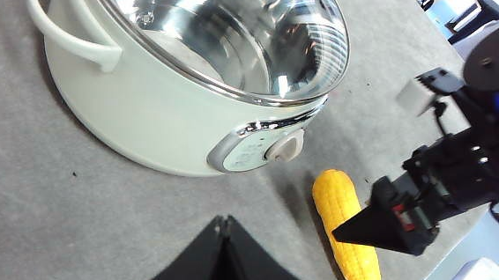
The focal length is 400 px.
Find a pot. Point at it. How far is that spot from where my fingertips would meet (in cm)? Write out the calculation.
Where the fingertips would meet: pixel (223, 229), depth ≈ 13.3 cm
Pot: pixel (155, 104), depth ≈ 27.4 cm
Forward = object depth - fingertip depth = 27.4 - 13.3 = 14.1 cm
Right of the fingertips ≈ -4.7 cm
Down from the fingertips ≈ -5.7 cm
Straight-line distance = √(forward² + right² + down²) = √(14.1² + (-4.7)² + (-5.7)²) = 15.9 cm
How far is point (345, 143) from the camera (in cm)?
52.1
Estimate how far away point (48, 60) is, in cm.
33.5
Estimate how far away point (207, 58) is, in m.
0.45
